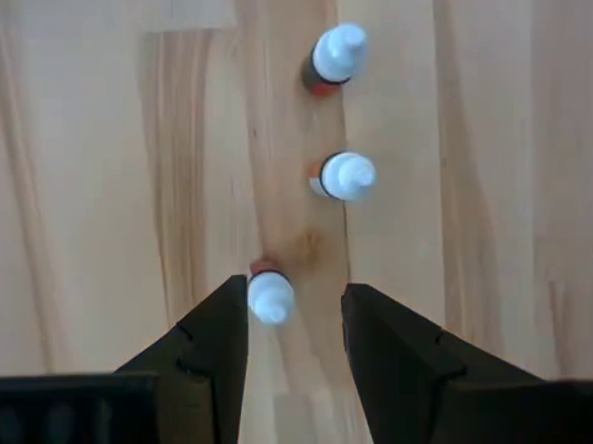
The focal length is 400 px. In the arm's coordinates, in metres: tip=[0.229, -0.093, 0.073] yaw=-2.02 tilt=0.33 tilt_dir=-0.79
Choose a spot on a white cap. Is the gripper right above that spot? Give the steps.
White cap: pixel (269, 291)
Going straight down, the gripper lands at: (280, 274)
Gap right in the picture ≈ -0.005 m
Gap up in the picture ≈ -0.004 m
Picture right, in the arm's axes = (cos(yaw), sin(yaw)) = (cos(-2.02), sin(-2.02)) = (-0.434, -0.901)
Picture up, in the arm's axes = (-sin(yaw), cos(yaw)) = (0.901, -0.434)
Move = gap right · picture right + gap up · picture up = -0.005 · (-0.434, -0.901) + (-0.004) · (0.901, -0.434) = (-0.001, 0.006) m
Target = tip + move = (0.229, -0.093) + (-0.001, 0.006) = (0.228, -0.087) m
Length of the move = √((-0.001)² + 0.006²) = 0.006 m
Lined up (within 0.02 m)? 0.006 < 0.02, so yes
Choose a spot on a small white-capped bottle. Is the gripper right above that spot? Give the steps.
Small white-capped bottle: pixel (341, 176)
Going straight down, the gripper lands at: (280, 274)
Gap right in the picture ≈ 0.020 m
Gap up in the picture ≈ 0.035 m
Picture right, in the arm's axes = (cos(yaw), sin(yaw)) = (cos(-2.02), sin(-2.02)) = (-0.434, -0.901)
Picture up, in the arm's axes = (-sin(yaw), cos(yaw)) = (0.901, -0.434)
Move = gap right · picture right + gap up · picture up = 0.020 · (-0.434, -0.901) + 0.035 · (0.901, -0.434) = (0.023, -0.033) m
Target = tip + move = (0.229, -0.093) + (0.023, -0.033) = (0.252, -0.126) m
Length of the move = √(0.023² + (-0.033)²) = 0.040 m
Lined up (within 0.02 m)? 0.040 ≥ 0.02, so no
